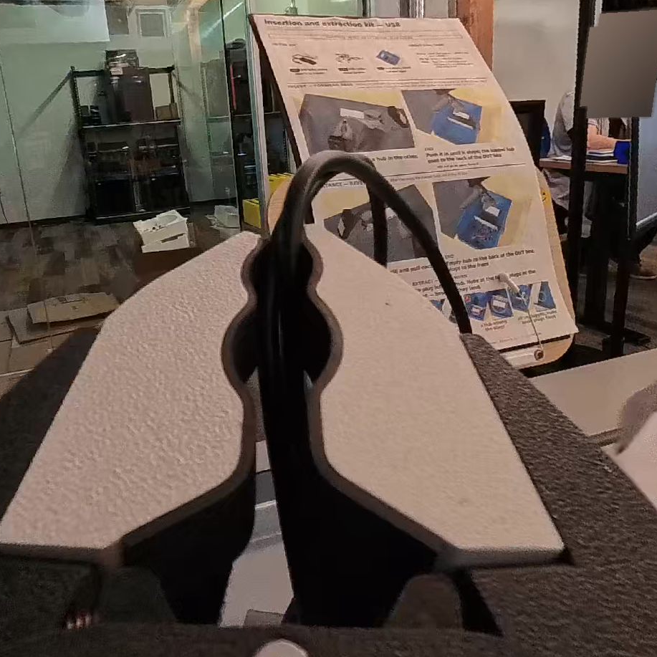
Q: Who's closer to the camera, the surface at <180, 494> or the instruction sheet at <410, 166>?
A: The surface at <180, 494> is the nearer one.
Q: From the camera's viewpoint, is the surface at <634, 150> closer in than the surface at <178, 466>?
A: No.
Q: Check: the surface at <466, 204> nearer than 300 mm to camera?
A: No.
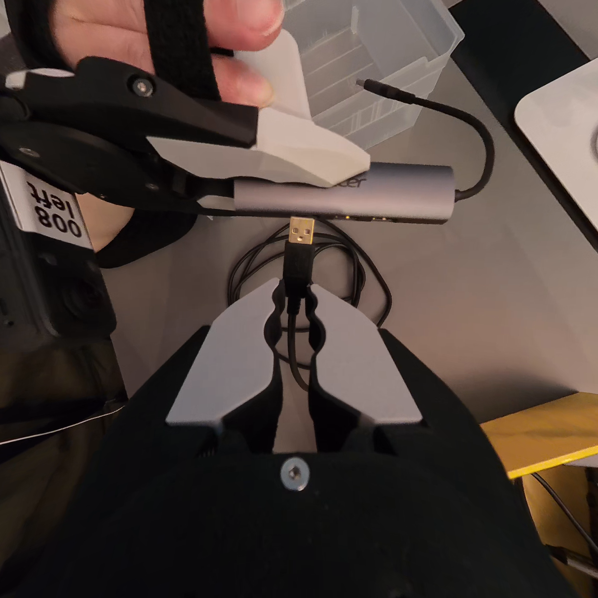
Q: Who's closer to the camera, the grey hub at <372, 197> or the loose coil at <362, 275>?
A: The grey hub is the nearer one.
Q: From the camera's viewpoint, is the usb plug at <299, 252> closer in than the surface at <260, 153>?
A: No.
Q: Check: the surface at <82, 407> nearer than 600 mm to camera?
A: Yes.
